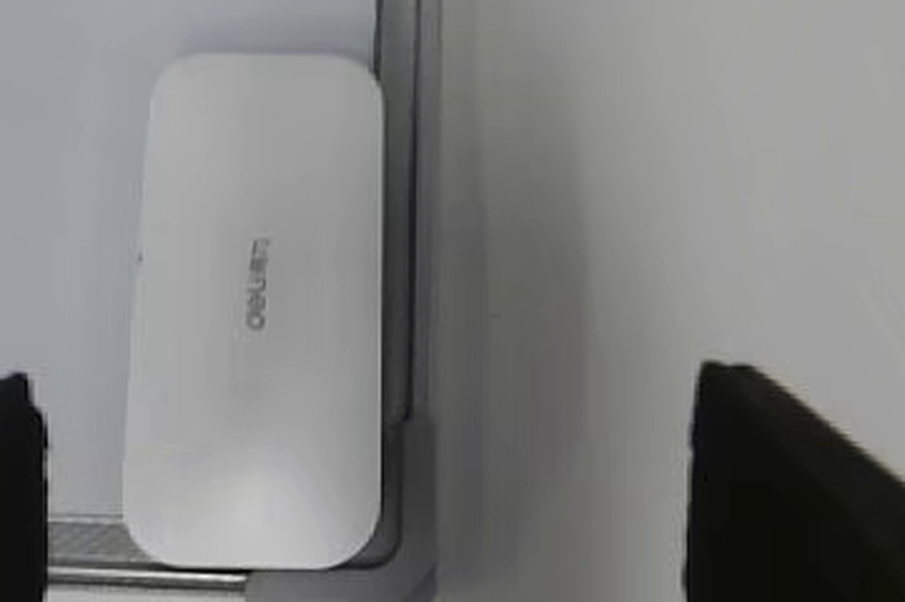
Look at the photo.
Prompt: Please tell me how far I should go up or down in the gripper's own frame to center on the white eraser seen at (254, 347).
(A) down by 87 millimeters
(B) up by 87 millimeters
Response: (A)

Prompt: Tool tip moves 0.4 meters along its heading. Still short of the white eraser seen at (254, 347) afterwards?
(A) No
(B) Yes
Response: (A)

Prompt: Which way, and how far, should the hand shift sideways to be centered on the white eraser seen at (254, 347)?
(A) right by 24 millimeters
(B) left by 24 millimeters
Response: (B)

